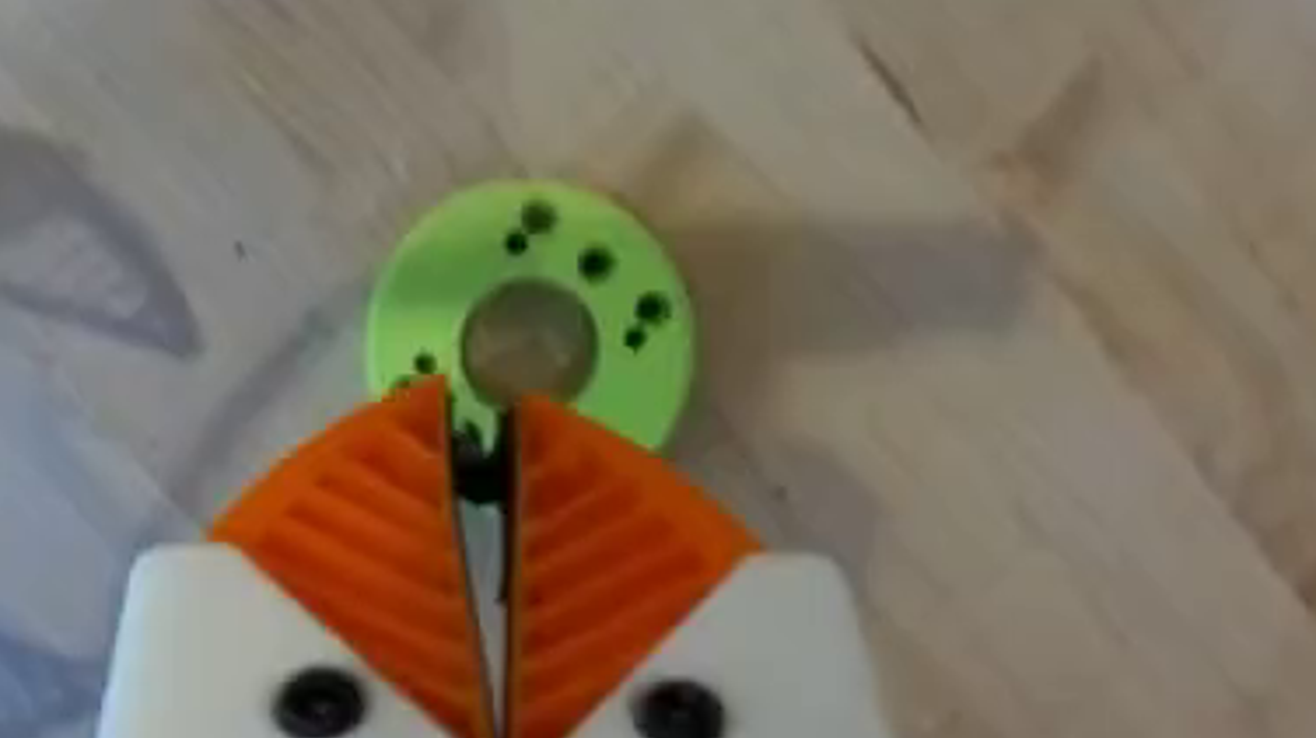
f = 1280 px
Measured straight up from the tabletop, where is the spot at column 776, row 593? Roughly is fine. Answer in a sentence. Its height is 0.24 metres.
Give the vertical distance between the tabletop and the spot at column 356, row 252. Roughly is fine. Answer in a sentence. It's 0.00 metres up.
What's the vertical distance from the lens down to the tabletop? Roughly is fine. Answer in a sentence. The camera is at 0.36 metres.
